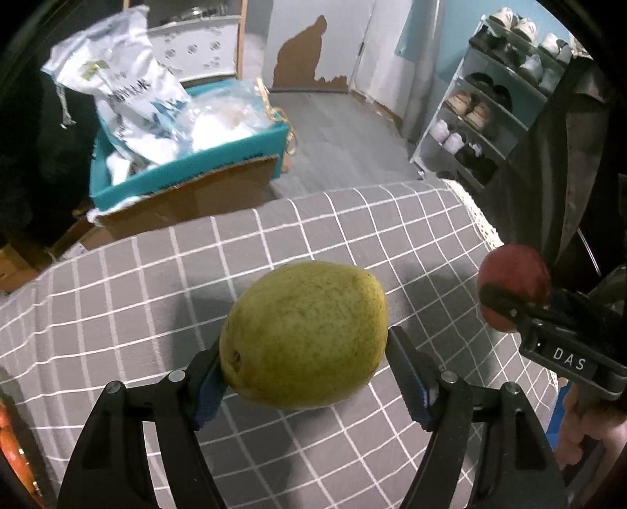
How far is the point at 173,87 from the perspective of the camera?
324 mm

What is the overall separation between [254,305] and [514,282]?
0.541 feet

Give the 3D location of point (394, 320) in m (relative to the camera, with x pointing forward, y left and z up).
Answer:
(0.223, -0.081, -0.055)

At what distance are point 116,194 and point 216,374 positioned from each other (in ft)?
1.107

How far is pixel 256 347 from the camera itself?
0.228ft

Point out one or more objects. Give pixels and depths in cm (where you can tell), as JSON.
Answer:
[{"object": "apple", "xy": [513, 286], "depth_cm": 12.2}, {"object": "rice sack", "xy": [118, 86]}, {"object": "speckled green pear", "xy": [304, 333], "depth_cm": 6.9}, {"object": "teal box", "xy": [188, 172], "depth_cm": 31.3}, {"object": "grey checked tablecloth", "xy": [118, 298], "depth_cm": 16.5}, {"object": "shoe rack", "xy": [490, 98]}]

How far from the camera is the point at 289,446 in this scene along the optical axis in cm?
15.0

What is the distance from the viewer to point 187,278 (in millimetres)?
191

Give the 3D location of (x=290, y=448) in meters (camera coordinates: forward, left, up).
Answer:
(0.150, 0.017, -0.146)

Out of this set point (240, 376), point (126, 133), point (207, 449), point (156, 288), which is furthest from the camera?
point (126, 133)

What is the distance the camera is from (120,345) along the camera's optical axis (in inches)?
5.88

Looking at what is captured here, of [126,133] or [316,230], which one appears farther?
[126,133]

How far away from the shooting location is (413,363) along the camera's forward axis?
76 mm

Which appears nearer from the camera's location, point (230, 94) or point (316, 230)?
point (316, 230)

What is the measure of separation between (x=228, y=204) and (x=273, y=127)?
17.0cm

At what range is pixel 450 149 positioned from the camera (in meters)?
0.813

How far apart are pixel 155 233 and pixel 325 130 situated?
1082 mm

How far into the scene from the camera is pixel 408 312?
0.230m
